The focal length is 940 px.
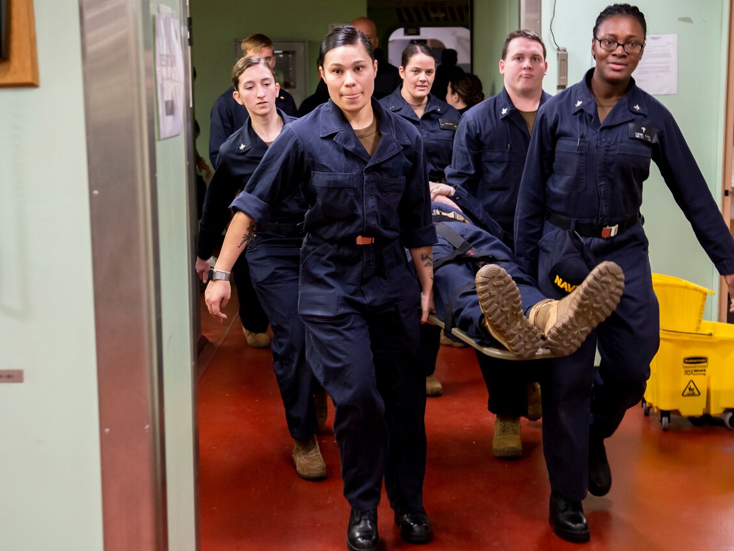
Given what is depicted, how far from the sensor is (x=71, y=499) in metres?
2.04

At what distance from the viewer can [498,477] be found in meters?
3.79

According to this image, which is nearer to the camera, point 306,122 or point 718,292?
point 306,122

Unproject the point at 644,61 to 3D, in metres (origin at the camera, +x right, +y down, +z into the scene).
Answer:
(1.46, -1.13, 4.93)

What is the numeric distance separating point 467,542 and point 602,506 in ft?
2.00

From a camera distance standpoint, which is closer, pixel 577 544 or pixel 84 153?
pixel 84 153

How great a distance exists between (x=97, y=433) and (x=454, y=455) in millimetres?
2278

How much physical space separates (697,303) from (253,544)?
2385 millimetres

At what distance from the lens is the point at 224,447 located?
4200 mm

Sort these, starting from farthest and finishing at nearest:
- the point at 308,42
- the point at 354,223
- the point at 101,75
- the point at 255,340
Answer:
the point at 308,42, the point at 255,340, the point at 354,223, the point at 101,75

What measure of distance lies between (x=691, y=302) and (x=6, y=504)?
131 inches

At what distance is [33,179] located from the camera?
1927 mm

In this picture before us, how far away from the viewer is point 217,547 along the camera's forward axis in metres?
3.18

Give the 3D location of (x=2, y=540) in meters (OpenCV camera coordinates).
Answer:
(-0.80, 0.58, 2.05)

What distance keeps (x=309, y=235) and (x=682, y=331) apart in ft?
6.96

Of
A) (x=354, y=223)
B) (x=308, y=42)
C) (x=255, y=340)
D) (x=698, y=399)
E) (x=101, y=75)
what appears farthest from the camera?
(x=308, y=42)

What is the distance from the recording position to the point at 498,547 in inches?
125

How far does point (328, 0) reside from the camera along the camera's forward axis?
28.8 ft

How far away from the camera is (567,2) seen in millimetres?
4967

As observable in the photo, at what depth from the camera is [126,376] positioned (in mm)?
2000

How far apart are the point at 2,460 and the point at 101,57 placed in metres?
0.89

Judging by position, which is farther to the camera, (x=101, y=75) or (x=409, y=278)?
(x=409, y=278)

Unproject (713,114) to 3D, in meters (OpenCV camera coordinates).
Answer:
(1.83, -0.85, 4.95)
